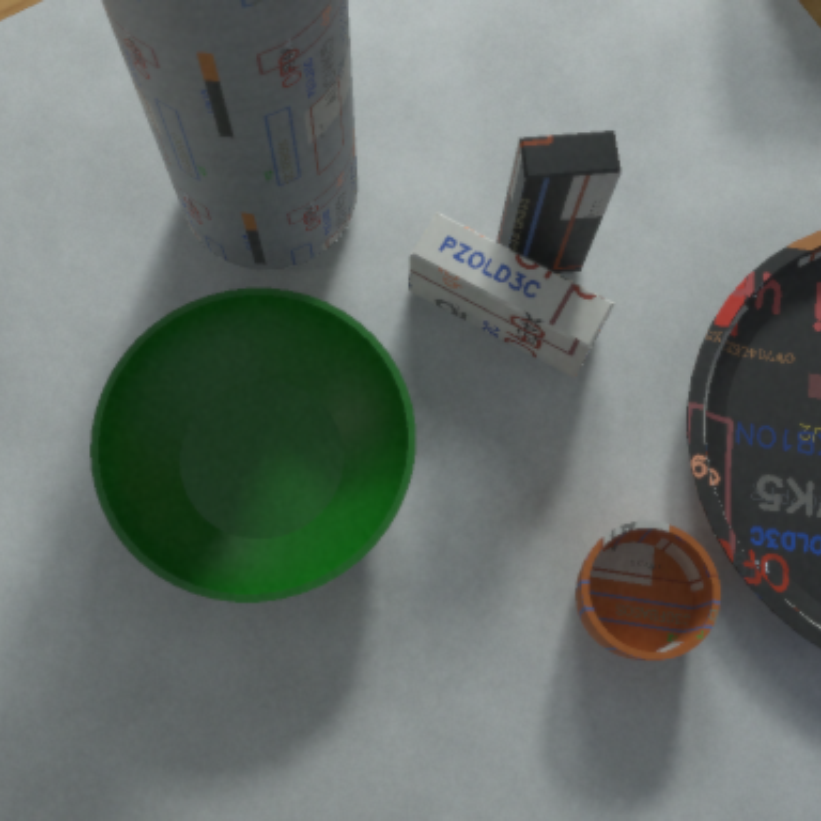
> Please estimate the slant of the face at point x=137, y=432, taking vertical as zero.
44 deg
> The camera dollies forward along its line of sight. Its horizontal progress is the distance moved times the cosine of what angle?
73 deg
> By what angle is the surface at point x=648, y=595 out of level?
0 deg
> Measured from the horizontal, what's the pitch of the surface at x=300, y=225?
90 deg
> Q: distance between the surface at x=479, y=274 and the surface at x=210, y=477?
93mm
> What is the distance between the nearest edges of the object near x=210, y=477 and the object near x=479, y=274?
24mm
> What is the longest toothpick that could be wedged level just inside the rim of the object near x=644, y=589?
31mm
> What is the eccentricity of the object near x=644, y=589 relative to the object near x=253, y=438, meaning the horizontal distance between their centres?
109mm
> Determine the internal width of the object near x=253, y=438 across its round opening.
81mm
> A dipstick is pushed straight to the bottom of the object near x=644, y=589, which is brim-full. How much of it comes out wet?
16mm
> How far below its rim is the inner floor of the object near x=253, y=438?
21mm
